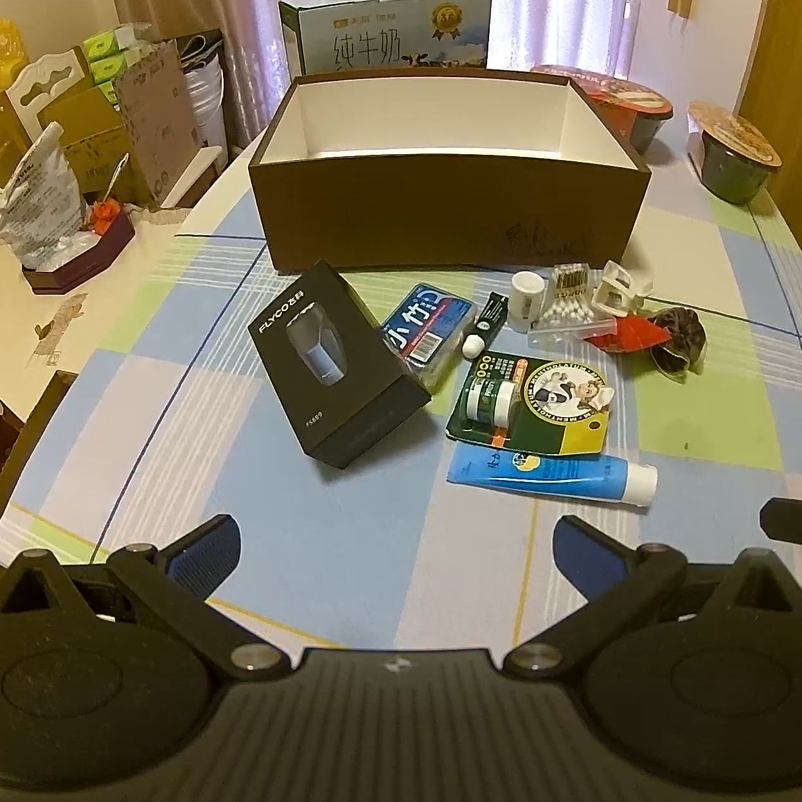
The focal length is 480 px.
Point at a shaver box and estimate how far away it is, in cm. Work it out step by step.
Position in the image: (343, 387)
Edges: (281, 402), (379, 330)
Apparent size = √((379 - 281)² + (402 - 330)²) = 122 px
Physical size ≈ 7.9 cm
Distance = focal length × physical size / apparent size = 480 × 7.9 / 122 = 31.1 cm
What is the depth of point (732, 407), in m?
0.337
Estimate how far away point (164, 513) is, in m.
0.303
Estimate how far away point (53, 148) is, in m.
0.781
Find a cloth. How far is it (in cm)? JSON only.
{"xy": [172, 430], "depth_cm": 34.2}
